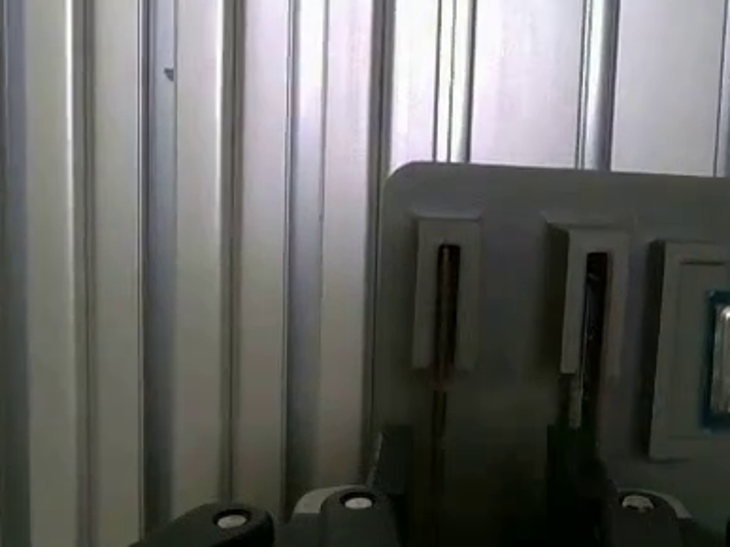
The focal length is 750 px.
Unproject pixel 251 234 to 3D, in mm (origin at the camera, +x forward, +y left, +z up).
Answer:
(208, 31, 11)

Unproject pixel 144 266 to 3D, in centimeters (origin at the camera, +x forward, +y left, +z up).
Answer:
(21.1, 6.0, 0.2)

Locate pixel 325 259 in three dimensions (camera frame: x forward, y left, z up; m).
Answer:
(0.208, 0.011, 0.004)

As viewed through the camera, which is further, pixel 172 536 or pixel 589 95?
pixel 589 95

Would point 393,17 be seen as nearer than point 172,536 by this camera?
No

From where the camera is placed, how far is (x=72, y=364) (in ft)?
0.708

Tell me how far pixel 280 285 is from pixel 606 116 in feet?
0.333

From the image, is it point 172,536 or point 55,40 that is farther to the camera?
point 55,40

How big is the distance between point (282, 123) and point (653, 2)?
10.7 centimetres

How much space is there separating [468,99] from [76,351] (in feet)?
0.424

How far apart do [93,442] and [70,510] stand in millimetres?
21

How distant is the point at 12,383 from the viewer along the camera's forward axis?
217mm

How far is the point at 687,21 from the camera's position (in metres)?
0.195

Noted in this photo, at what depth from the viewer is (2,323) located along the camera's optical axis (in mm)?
215

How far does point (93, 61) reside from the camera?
20.4 cm

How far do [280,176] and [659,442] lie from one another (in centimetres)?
12.4

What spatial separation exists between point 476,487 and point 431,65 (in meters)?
0.116

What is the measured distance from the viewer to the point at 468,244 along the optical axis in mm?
176

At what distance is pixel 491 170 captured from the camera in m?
0.194

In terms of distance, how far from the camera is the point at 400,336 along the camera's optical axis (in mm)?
202

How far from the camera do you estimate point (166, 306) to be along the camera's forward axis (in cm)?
21.3
